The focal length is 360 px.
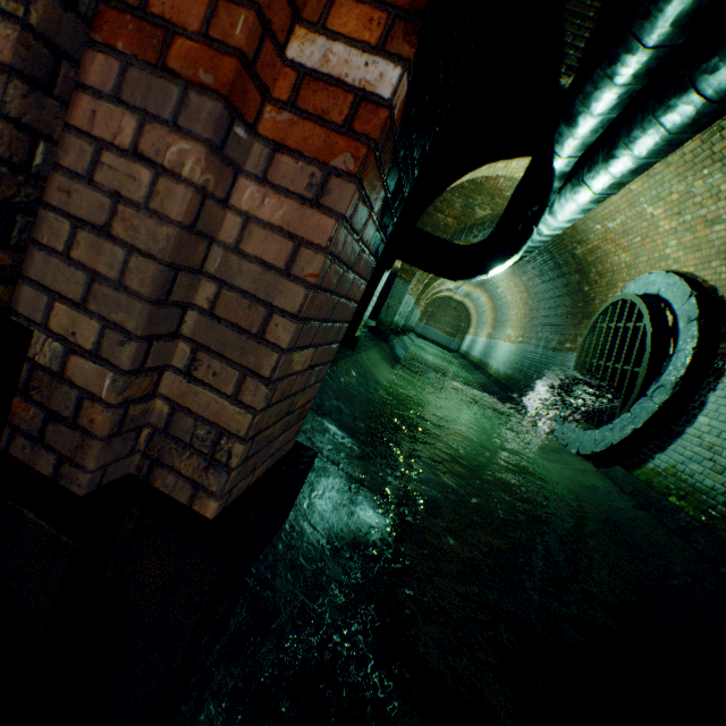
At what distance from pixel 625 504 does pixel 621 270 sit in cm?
500

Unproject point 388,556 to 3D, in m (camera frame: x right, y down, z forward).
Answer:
(0.14, 1.07, 2.01)

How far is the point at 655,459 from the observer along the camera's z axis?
4957 millimetres

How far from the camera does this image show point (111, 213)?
839 mm

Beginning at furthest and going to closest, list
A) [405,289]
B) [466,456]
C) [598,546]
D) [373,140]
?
[405,289] > [466,456] > [598,546] > [373,140]

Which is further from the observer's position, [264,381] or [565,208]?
[565,208]

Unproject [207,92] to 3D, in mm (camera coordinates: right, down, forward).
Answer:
(-333, -577, 774)

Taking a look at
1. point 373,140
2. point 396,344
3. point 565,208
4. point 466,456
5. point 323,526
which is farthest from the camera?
point 396,344

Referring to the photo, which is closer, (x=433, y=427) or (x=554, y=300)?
(x=433, y=427)

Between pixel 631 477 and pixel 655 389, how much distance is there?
1.28 metres

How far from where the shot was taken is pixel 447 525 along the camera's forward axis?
2910 mm

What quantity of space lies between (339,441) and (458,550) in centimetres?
120

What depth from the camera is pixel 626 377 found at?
5.80 m

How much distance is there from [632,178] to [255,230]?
5.15 metres

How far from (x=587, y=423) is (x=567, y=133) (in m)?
4.87

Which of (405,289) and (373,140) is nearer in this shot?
(373,140)

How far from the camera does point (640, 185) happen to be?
572 cm

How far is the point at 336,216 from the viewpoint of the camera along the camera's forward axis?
91cm

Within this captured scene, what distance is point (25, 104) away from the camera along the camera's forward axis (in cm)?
80

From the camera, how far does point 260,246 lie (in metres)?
0.95

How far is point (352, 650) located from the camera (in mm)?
1375

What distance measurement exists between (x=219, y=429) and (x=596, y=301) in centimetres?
977

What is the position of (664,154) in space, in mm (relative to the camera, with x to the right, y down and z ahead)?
(3071, -2122, 3701)
